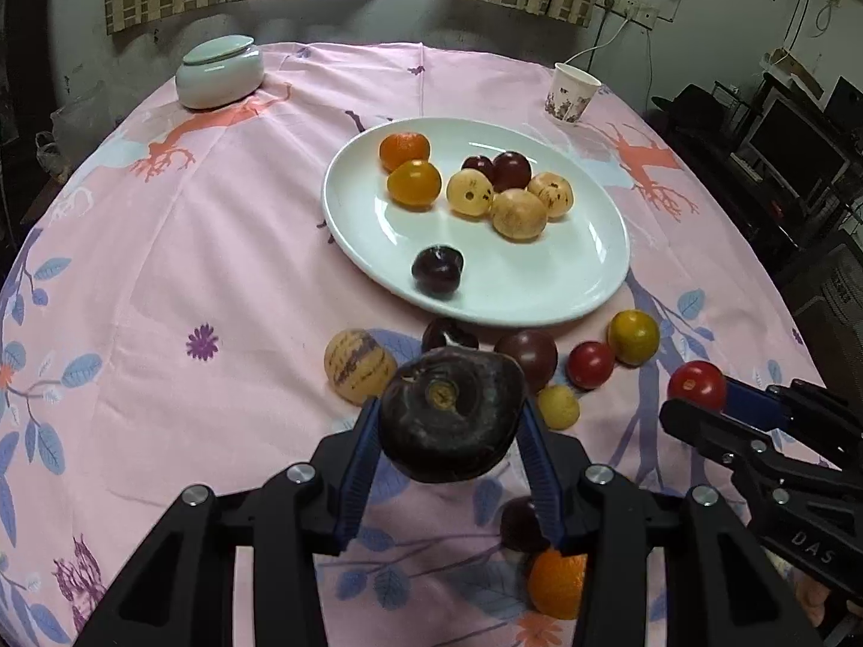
### If this photo were rotated 180 degrees, which side would the lidded ceramic jar be on, left or right?
right

### After turning the image a quarter turn counterclockwise, would the lidded ceramic jar sit below or above the paper cup?
below

### If you kept only the pixel columns with index above width / 2, would the paper cup still be visible?
yes

